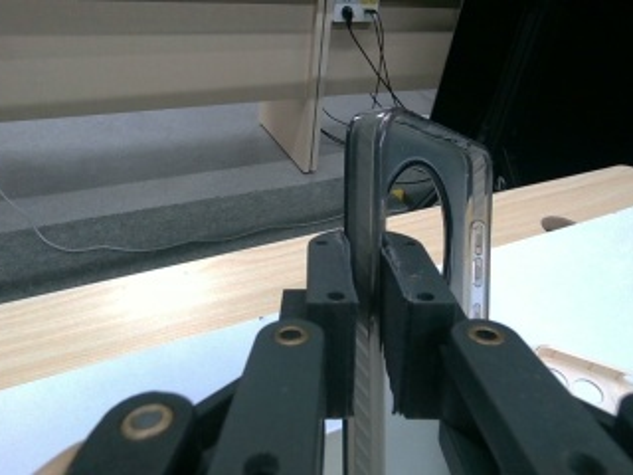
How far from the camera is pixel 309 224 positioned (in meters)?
1.56

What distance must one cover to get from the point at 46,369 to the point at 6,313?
6.8 centimetres

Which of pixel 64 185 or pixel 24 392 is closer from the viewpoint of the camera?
pixel 24 392

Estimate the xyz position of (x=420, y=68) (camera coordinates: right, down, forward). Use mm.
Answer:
(417, -678, 1708)

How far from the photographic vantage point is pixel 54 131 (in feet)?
6.49

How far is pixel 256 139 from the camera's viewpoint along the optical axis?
2077mm

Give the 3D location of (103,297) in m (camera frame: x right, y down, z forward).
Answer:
(-0.162, 0.046, 0.331)

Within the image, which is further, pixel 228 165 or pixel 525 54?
pixel 228 165

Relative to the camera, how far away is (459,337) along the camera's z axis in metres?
0.07

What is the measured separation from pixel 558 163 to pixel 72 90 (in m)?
1.51

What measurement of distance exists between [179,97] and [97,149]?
25.42 inches

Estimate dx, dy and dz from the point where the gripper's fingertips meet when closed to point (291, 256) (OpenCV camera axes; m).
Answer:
(-0.034, 0.009, 0.272)

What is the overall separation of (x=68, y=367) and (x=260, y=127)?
2.02m

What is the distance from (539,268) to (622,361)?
0.321 ft

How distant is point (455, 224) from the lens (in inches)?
5.39

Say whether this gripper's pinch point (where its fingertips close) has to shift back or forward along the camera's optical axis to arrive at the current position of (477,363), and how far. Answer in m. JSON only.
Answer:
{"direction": "back", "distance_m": 0.049}

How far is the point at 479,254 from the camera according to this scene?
13.9 centimetres

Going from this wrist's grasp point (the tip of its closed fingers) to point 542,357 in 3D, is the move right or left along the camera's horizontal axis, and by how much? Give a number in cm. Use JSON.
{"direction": "right", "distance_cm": 14.1}

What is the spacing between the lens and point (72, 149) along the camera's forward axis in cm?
186.4

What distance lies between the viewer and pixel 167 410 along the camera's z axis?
5.8cm

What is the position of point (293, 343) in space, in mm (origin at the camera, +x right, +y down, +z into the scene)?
(-4, 17, 70)

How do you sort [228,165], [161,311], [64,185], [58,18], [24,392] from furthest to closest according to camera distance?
[228,165] > [64,185] > [58,18] > [161,311] > [24,392]

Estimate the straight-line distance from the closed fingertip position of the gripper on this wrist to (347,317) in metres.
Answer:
0.04

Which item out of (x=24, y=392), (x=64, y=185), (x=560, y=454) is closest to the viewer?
(x=560, y=454)

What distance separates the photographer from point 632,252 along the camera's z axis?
0.40m

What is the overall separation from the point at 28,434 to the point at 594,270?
0.43 meters

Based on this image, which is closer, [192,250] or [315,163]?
[192,250]
